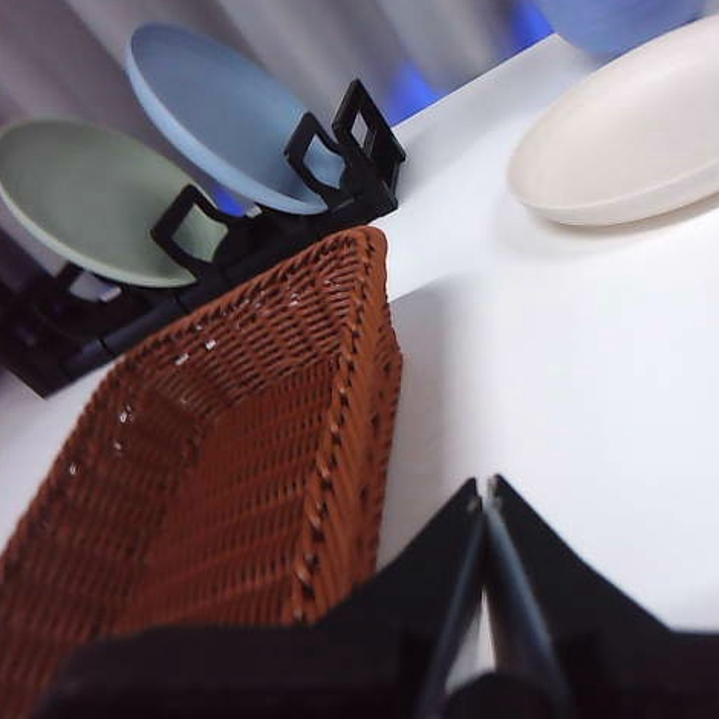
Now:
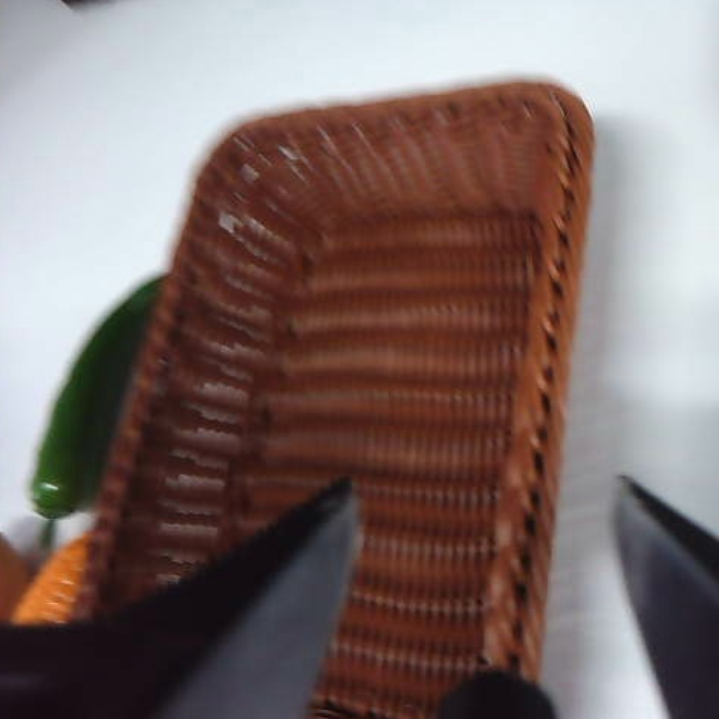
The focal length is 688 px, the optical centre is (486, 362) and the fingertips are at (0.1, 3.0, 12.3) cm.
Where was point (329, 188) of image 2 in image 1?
[211, 378]
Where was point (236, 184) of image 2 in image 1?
[131, 386]
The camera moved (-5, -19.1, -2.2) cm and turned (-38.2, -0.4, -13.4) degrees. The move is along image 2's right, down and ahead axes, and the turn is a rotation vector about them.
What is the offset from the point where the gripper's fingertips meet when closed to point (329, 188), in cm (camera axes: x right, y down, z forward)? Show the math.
Same point in image 1: (211, 378)
Lens distortion: small
Without the rotation = (211, 378) rotated by (38.2, 0.4, 13.4) degrees = (208, -243)
Parallax in y = -243 - 188 = -431 px
Pixels from centre = -243 - 362 = -605 px
Depth = (focal length * move down - pixels from centre * move ahead) / parallax = (688 * (-19.1) - (-605) * (-2.2)) / (-431) = (-13140.8 - 1331) / (-431) = -14471.8 / (-431) = 33.6 cm
Right of the camera = (x - centre x) * depth / focal length = (329 - 486) * 33.6 / 688 = -7.7 cm
Down from the camera = (y - centre y) * depth / focal length = (188 - 362) * 33.6 / 688 = -8.5 cm
From the fingertips = (right, down, depth) - fingertips = (-7.7, -8.5, 33.6) - (0.1, 3.0, 12.3) = (-7.8, -11.5, 21.3) cm
Is that point where the fingertips would close? no
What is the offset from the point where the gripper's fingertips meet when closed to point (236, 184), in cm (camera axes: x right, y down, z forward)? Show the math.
Same point in image 1: (131, 386)
Lens distortion: small
Without the rotation = (131, 386) rotated by (38.2, 0.4, 13.4) degrees = (104, -259)
Parallax in y = -259 - 184 = -443 px
Pixels from centre = -259 - 362 = -621 px
Depth = (focal length * move down - pixels from centre * move ahead) / parallax = (688 * (-19.1) - (-621) * (-2.2)) / (-443) = (-13140.8 - 1366.2) / (-443) = -14507 / (-443) = 32.7 cm
Right of the camera = (x - centre x) * depth / focal length = (236 - 486) * 32.7 / 688 = -11.9 cm
Down from the camera = (y - centre y) * depth / focal length = (184 - 362) * 32.7 / 688 = -8.5 cm
From the fingertips = (right, down, depth) - fingertips = (-11.9, -8.5, 32.7) - (0.1, 3.0, 12.3) = (-12.0, -11.5, 20.4) cm
Is that point where the fingertips would close? no
